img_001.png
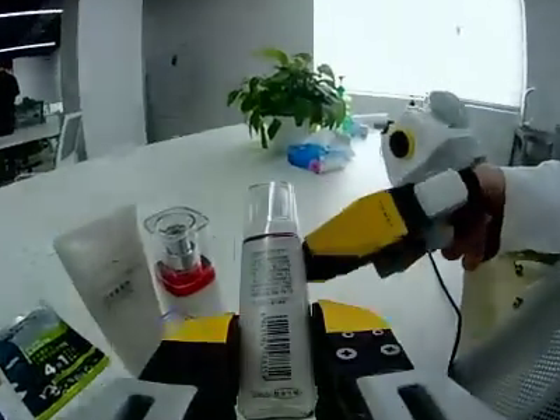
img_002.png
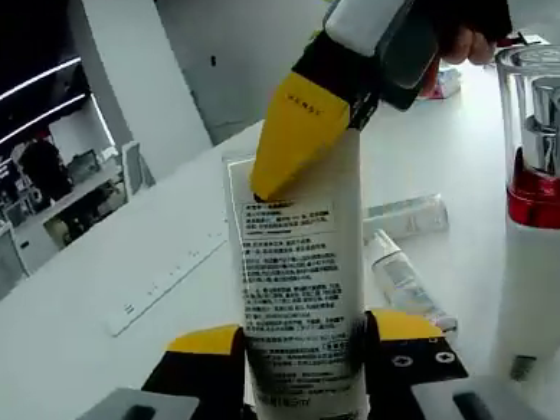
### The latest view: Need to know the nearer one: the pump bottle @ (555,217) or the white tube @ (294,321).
pump bottle

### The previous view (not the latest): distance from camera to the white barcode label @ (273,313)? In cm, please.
10.7

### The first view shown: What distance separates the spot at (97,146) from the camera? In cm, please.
240.3

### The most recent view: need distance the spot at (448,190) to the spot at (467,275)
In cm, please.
13.2

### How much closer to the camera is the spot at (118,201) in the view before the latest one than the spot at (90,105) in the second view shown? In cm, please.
419.1

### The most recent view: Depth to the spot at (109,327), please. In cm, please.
32.2

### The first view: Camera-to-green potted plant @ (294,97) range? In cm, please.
87.4

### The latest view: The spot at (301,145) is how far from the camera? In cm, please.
10.7

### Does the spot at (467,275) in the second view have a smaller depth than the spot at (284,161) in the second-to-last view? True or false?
true

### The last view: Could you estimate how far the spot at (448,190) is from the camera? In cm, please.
30.0

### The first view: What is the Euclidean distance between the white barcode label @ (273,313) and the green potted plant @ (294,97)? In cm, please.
86.0

